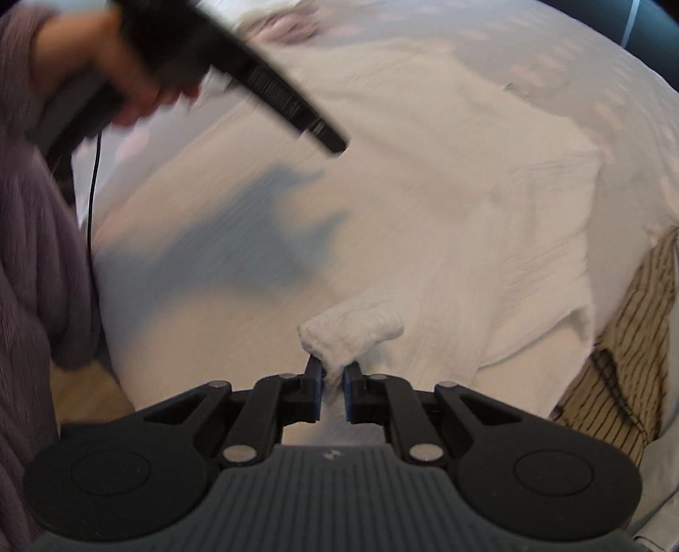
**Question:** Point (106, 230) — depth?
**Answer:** The camera is 32.5cm from point (106, 230).

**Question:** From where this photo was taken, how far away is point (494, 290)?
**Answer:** Around 24.5cm.

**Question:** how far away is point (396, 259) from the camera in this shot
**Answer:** 26.2cm, roughly.

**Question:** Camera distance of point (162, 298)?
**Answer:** 27.1cm, roughly.

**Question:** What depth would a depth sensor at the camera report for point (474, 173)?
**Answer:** Approximately 29.8cm.

